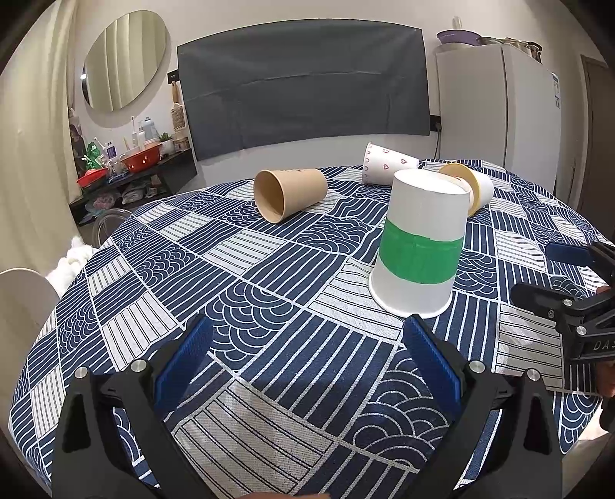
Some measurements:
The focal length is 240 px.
(1) Where along the depth axis is the spot at pixel x=342, y=283, counting from the camera?
A. 28 cm
B. 20 cm
Solution: B. 20 cm
(2) Depth ordering question: the spot at pixel x=357, y=336 in front of the spot at pixel x=349, y=209 relative to the camera?
A. No
B. Yes
Solution: B. Yes
(3) Depth of the spot at pixel x=467, y=270 from the viewer?
A. 19 cm
B. 37 cm
Solution: A. 19 cm
(4) Check: the spot at pixel x=343, y=236 nearer than 40 cm to camera?
A. No
B. Yes
Solution: B. Yes
(5) Find the distance between the spot at pixel x=445, y=240 and the spot at pixel x=349, y=209.
A. 44 cm
B. 29 cm
C. 66 cm
D. 20 cm
Solution: D. 20 cm
(6) Find the real distance, not the image one, between the spot at pixel x=350, y=134 and the spot at pixel x=357, y=336.
A. 150 cm
B. 219 cm
C. 103 cm
Solution: C. 103 cm
(7) Which is closer to the camera if you compare the spot at pixel x=445, y=240 and the spot at pixel x=350, y=134?
A. the spot at pixel x=445, y=240
B. the spot at pixel x=350, y=134
Solution: A. the spot at pixel x=445, y=240
(8) Please estimate how far the spot at pixel x=343, y=236 lies from the spot at pixel x=342, y=283.
A. 8 cm
B. 5 cm
Solution: A. 8 cm
